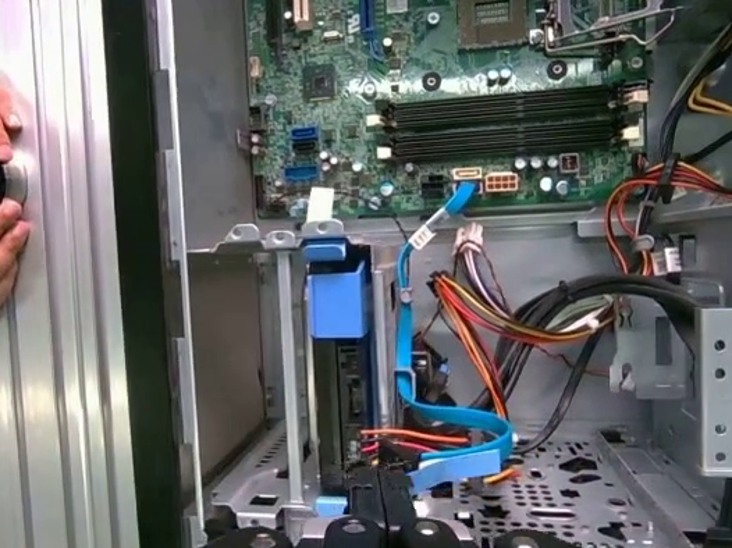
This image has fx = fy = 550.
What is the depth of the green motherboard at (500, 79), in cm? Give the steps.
True size ≈ 24.9 cm
Edges: (249, 79), (646, 79)
Size in pixels = 646 − 249 = 397 px
Distance = focal length × true size ÷ size in pixels = 550 × 24.9 ÷ 397 = 34.5 cm
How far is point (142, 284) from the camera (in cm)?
22.4
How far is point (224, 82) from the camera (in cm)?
34.3
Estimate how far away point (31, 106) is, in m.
0.43
